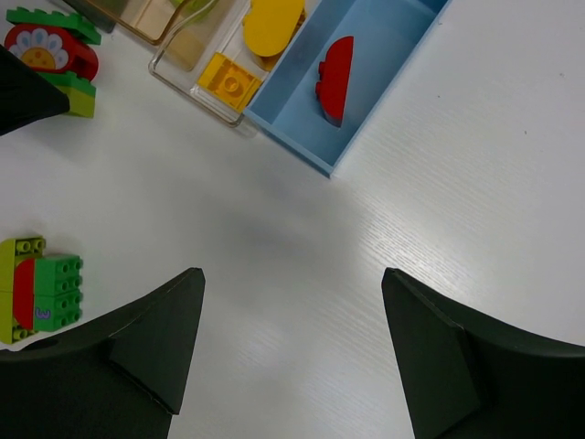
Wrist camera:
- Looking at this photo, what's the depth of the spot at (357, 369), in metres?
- The spot at (357, 369) sits 0.318 metres from the camera.
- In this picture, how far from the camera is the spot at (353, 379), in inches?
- Along the camera's viewing axis, the spot at (353, 379) is 12.6 inches out.
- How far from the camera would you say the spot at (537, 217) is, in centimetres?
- Seen from the camera, the spot at (537, 217) lies at a depth of 30.0 centimetres.
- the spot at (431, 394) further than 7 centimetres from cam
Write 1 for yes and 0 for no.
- 1
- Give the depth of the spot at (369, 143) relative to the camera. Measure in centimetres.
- The camera sees the spot at (369, 143) at a depth of 30.8 centimetres.
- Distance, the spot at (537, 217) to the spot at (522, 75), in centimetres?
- The spot at (537, 217) and the spot at (522, 75) are 11.9 centimetres apart.
